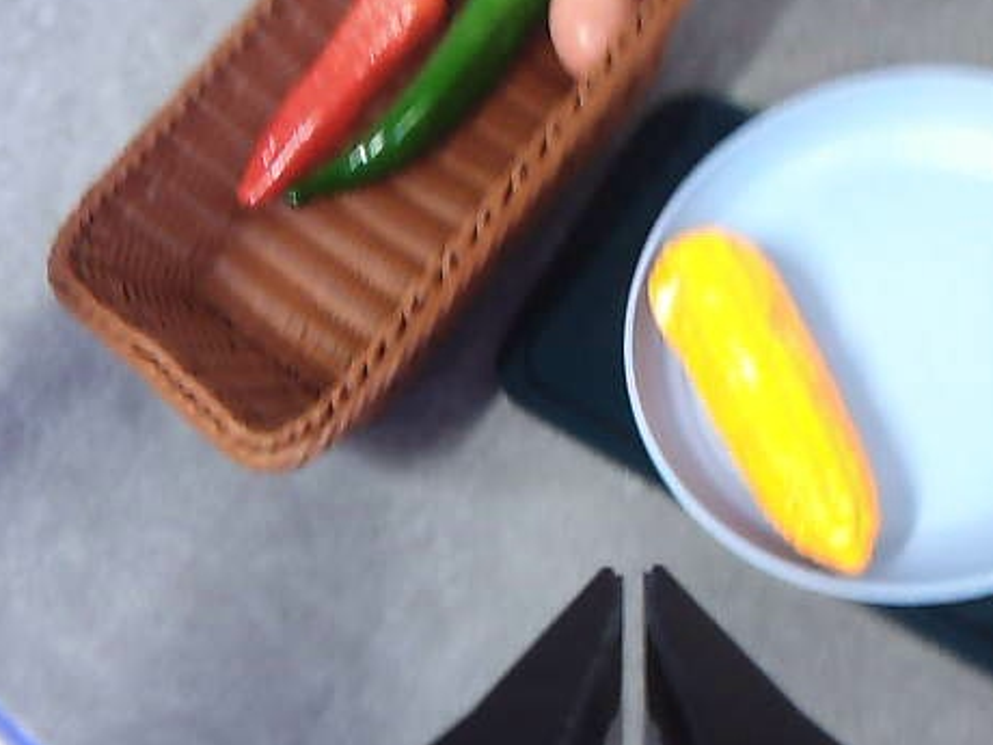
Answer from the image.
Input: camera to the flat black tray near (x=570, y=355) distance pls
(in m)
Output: 0.408 meters
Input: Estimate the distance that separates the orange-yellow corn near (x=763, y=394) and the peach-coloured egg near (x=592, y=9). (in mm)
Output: 187 millimeters
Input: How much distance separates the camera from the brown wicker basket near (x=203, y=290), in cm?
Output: 47.7 centimeters
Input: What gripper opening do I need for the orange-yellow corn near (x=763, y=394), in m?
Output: 0.046 meters
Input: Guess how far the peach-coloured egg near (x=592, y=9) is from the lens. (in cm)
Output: 41.2 centimeters
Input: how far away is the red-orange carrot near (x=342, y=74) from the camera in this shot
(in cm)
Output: 45.4 centimeters
